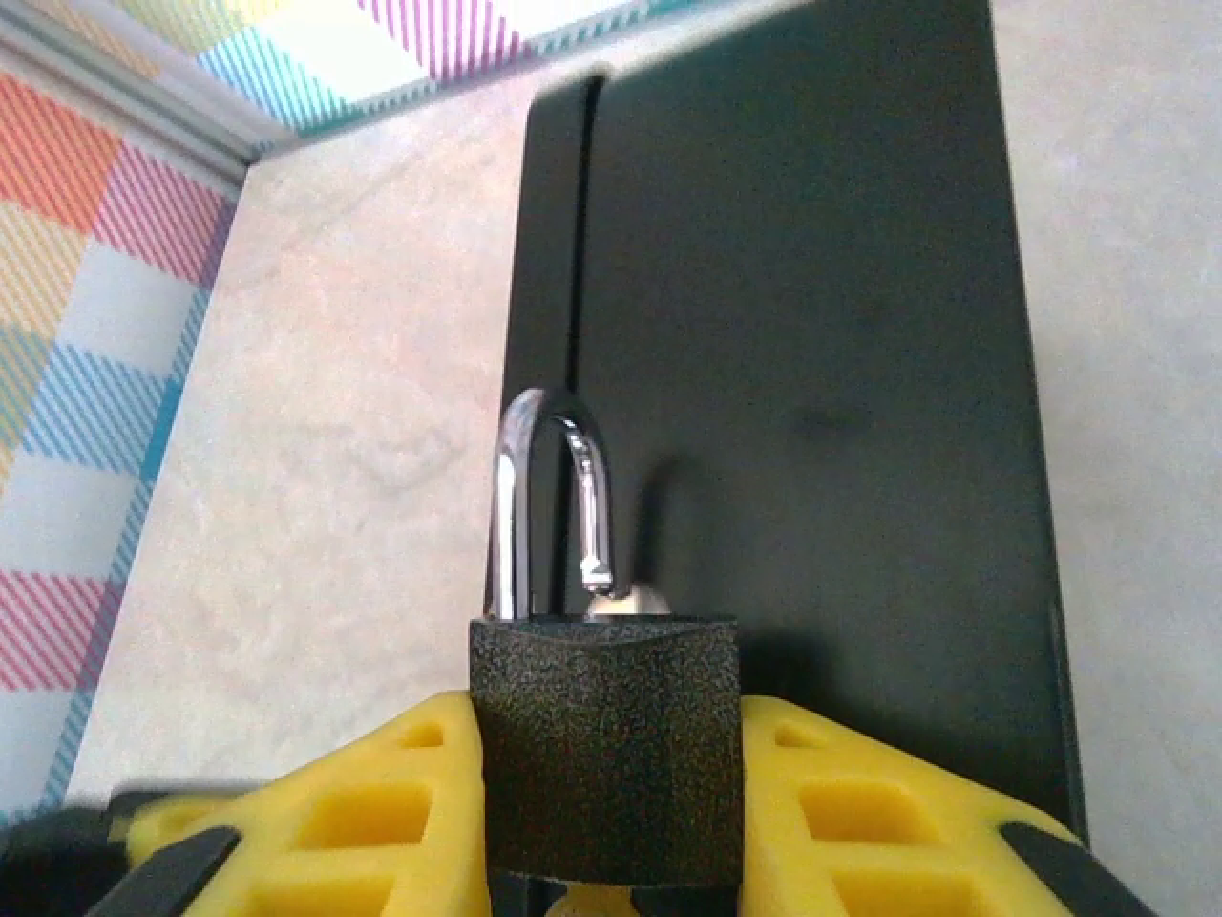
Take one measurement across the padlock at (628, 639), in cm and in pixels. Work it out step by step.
Actual span ~ 3.0 cm
Edges: (470, 639), (736, 639)
Span in the image = 736 - 470 = 266 px
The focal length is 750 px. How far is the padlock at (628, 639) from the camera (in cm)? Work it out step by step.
Depth = focal length * actual span / span in the image = 750 * 3.0 / 266 = 8.5 cm
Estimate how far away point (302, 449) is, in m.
0.481
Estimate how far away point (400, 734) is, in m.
0.081
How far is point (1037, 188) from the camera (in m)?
0.270
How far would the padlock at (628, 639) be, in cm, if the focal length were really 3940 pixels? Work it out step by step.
Depth = focal length * actual span / span in the image = 3940 * 3.0 / 266 = 44.4 cm
